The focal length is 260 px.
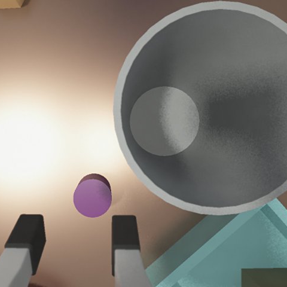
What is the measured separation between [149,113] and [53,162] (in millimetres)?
82

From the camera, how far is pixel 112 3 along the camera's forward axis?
195 millimetres

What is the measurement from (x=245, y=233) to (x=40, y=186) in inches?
6.32

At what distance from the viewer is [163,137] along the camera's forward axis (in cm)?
20.0

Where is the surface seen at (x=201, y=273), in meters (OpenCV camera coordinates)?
(0.043, 0.099, 0.210)

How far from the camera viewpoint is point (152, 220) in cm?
20.6

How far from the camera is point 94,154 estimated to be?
0.647 feet

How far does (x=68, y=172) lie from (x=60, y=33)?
0.11 meters

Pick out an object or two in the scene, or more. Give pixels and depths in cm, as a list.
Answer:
- cylinder (92, 195): 17.2 cm
- cup (219, 107): 17.6 cm

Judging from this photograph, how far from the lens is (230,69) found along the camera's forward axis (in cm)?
14.7

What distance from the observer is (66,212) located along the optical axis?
0.20 m

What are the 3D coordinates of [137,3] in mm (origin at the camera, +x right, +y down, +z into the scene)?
(-5, -105, 198)

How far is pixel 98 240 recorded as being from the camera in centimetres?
20.0

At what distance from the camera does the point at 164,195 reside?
0.345ft
